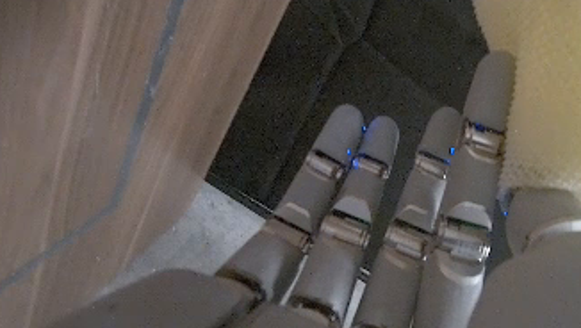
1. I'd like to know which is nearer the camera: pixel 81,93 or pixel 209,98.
Pixel 81,93, by the look of it.
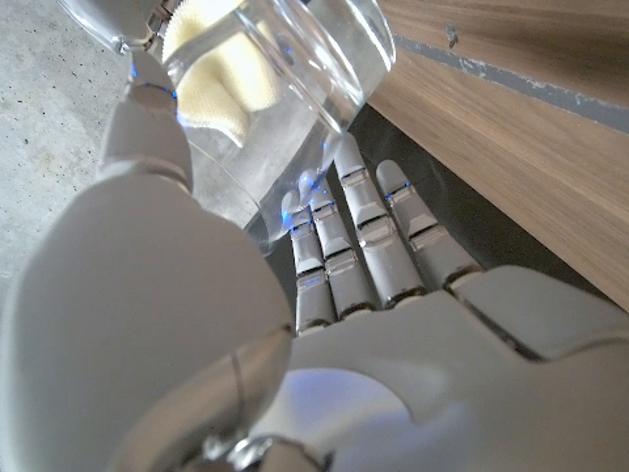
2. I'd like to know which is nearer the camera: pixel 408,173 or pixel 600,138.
Pixel 600,138, by the look of it.
